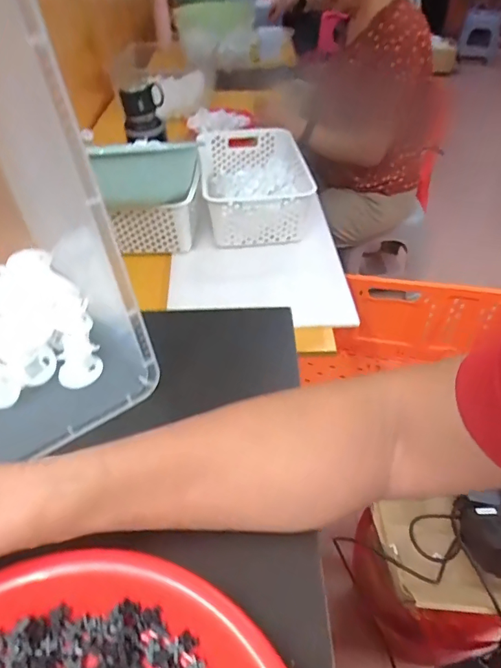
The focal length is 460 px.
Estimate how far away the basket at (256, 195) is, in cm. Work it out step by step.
Endpoints: (256, 128), (256, 246)
Actual size ≈ 25.6 cm
Size in pixels = 246 - 128 = 118 px
Depth = focal length · actual size / size in pixels = 460 · 25.6 / 118 = 99.8 cm
